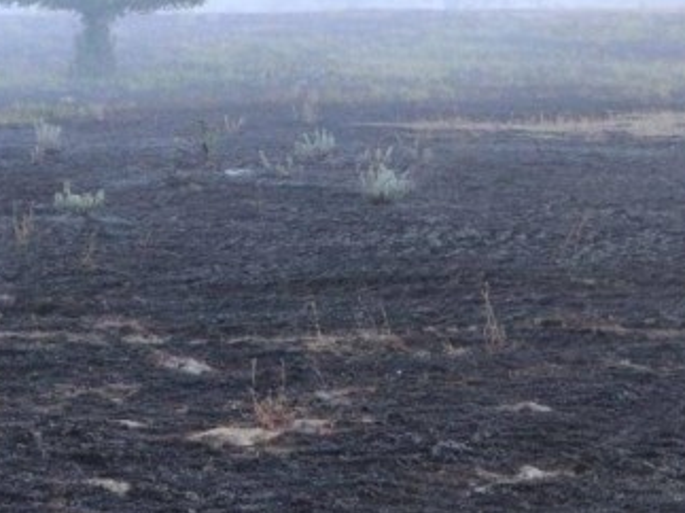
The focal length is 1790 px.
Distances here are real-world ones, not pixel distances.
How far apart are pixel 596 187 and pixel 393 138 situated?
853 cm

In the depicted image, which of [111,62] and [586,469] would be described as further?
[111,62]

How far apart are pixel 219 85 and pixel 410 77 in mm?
6390

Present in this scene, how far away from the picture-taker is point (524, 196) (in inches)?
860

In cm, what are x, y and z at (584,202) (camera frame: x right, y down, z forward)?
(283, -64, 2109)

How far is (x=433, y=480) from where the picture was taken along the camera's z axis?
9637 millimetres

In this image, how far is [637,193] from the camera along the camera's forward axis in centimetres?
2192

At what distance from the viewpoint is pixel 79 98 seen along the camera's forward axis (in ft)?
152

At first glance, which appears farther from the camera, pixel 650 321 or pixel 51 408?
pixel 650 321

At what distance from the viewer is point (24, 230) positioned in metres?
19.0

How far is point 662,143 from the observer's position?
2873cm

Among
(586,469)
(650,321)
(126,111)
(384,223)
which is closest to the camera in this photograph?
(586,469)

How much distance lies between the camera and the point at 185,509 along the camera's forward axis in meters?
9.11

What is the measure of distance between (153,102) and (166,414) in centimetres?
3264

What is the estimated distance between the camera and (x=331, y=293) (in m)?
15.6

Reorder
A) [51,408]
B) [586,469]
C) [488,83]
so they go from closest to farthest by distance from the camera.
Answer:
1. [586,469]
2. [51,408]
3. [488,83]

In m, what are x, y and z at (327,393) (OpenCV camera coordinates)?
(-0.10, 0.90, 11.84)

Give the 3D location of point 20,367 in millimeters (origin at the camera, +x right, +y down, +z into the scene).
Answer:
(-2293, 792, 12721)

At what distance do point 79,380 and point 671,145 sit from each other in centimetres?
1765

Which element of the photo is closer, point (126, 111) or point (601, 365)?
point (601, 365)

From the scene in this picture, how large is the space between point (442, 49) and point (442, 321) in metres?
56.9

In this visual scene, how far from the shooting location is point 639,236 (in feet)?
60.7

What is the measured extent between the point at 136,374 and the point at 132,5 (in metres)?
41.3
